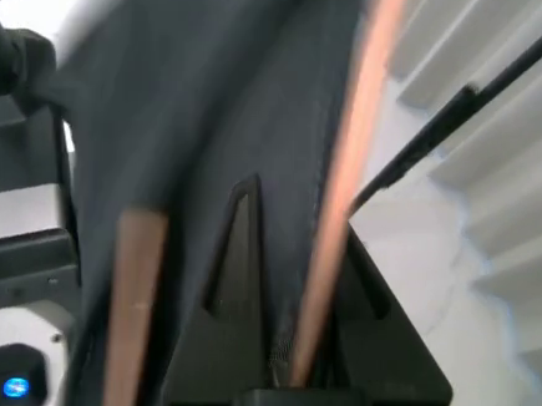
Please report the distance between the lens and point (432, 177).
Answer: about 61.6 in
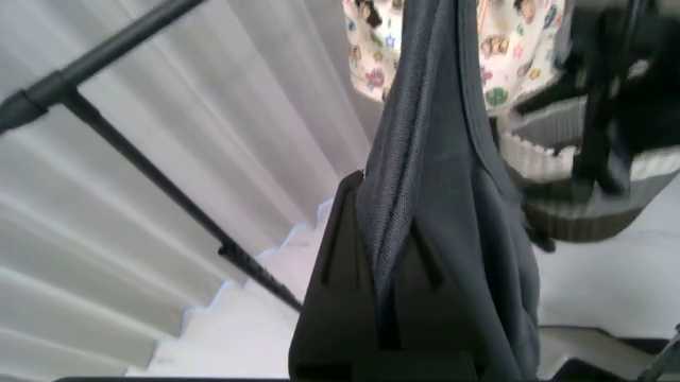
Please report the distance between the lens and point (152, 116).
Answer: about 42.2 in
